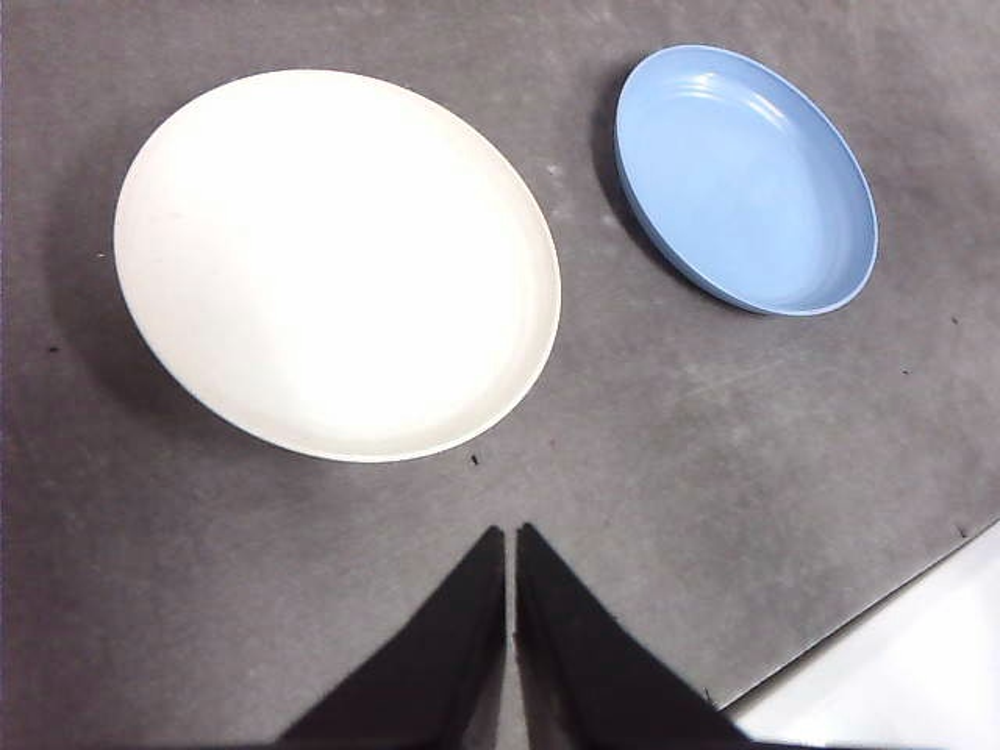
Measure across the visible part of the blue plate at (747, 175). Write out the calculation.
Actual span ≈ 20.1 cm
Opposite edges: (630, 72), (856, 297)
Apparent span = √((856 - 630)² + (297 - 72)²) = 319 px
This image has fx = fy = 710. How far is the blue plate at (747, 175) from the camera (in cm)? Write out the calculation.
Distance from the camera = focal length · actual span / apparent span = 710 · 20.1 / 319 = 44.7 cm
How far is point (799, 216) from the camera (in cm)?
49.0
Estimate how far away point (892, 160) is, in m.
0.564
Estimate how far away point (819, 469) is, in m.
0.419
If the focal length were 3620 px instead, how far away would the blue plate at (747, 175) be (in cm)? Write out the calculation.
Distance from the camera = focal length · actual span / apparent span = 3620 · 20.1 / 319 = 228.1 cm
